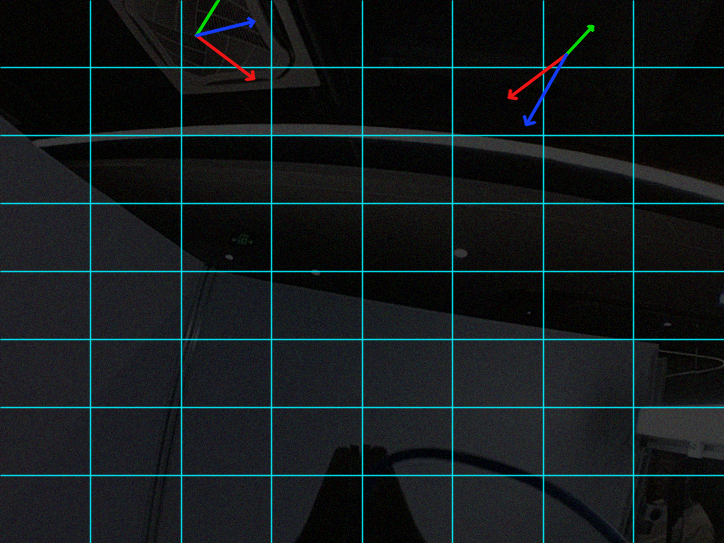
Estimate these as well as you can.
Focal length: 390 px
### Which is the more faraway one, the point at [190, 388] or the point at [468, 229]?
point at [468, 229]

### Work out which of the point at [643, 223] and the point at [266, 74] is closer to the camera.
point at [266, 74]

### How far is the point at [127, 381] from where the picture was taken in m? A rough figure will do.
0.7

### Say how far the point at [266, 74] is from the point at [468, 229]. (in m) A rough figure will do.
1.8

